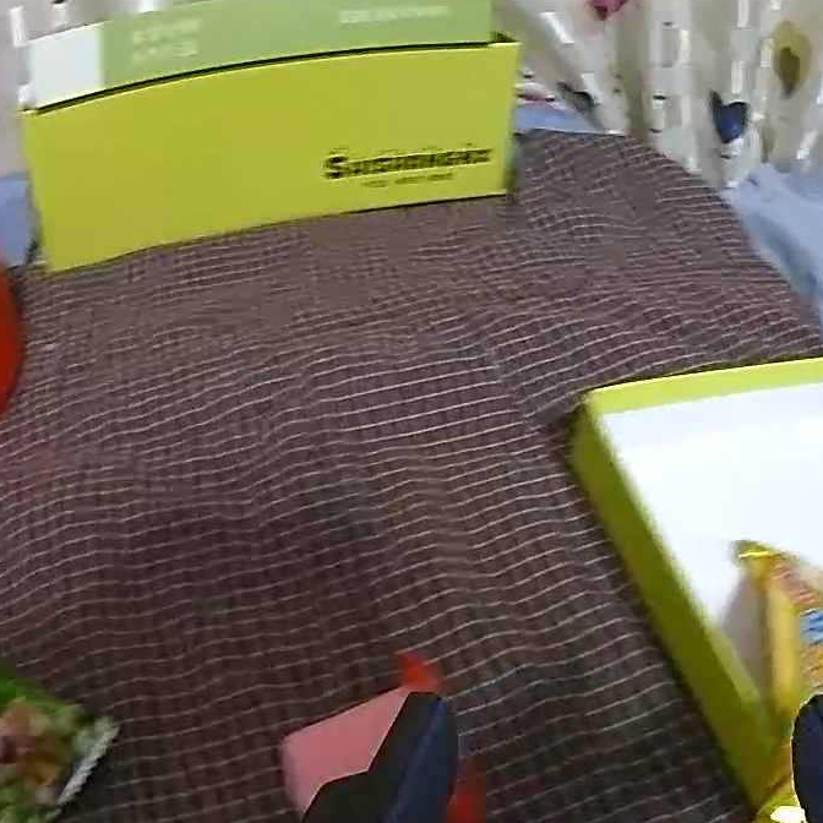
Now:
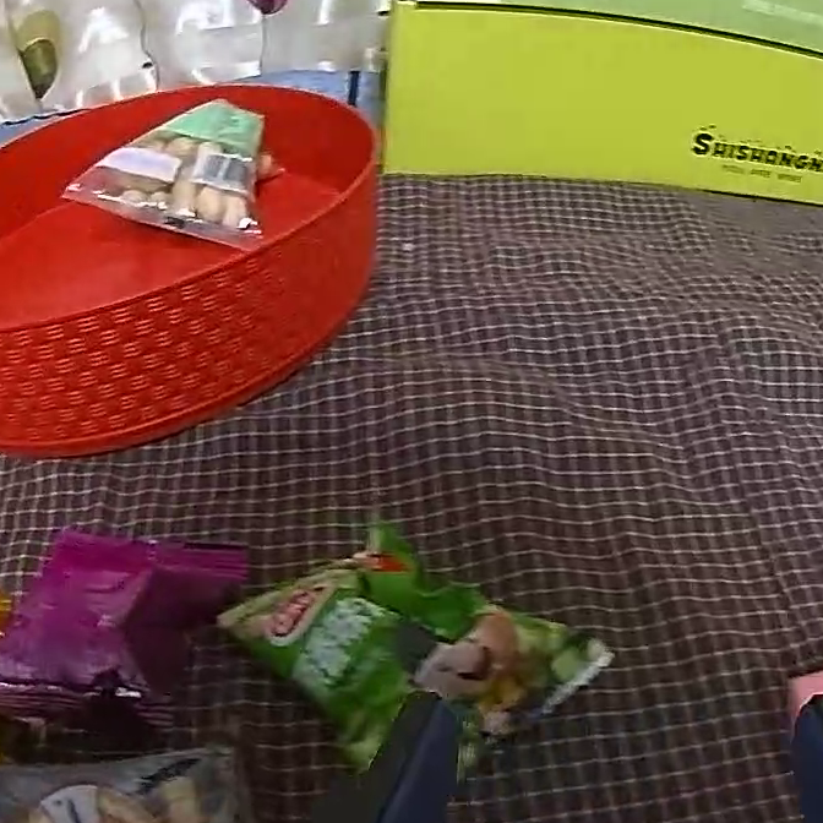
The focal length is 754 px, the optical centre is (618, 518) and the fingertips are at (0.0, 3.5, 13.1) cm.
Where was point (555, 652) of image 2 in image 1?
[70, 732]
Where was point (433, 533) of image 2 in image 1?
[27, 629]
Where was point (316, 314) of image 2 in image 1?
out of view
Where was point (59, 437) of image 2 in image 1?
out of view
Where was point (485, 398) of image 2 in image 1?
[76, 490]
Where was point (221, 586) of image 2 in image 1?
out of view
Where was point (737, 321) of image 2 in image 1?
[319, 354]
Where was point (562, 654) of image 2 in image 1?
[78, 733]
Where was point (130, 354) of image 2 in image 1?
out of view
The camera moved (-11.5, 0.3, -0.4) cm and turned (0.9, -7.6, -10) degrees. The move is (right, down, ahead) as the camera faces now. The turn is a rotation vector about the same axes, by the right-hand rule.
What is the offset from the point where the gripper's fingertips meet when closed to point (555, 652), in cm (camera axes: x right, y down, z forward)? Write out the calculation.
Match in image 1: (70, 732)
Lens distortion: too large to triangulate
Depth: about 17.4 cm
Right of the camera = (x - centre x) * depth / focal length = (555 - 618) * 17.4 / 754 = -1.5 cm
Down from the camera = (y - centre y) * depth / focal length = (652 - 518) * 17.4 / 754 = 3.1 cm
Offset = (right, down, depth) - fingertips = (-1.5, 3.1, 17.4) - (0.0, 3.5, 13.1) = (-1.5, -0.4, 4.3) cm
Between the fingers? no
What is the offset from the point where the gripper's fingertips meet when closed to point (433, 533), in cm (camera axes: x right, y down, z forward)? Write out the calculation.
Match in image 1: (27, 629)
Lens distortion: too large to triangulate
Depth: about 21.5 cm
Right of the camera = (x - centre x) * depth / focal length = (433 - 618) * 21.5 / 754 = -5.3 cm
Down from the camera = (y - centre y) * depth / focal length = (533 - 518) * 21.5 / 754 = 0.4 cm
Offset = (right, down, depth) - fingertips = (-5.3, 0.4, 21.5) - (0.0, 3.5, 13.1) = (-5.3, -3.1, 8.4) cm
Between the fingers? no
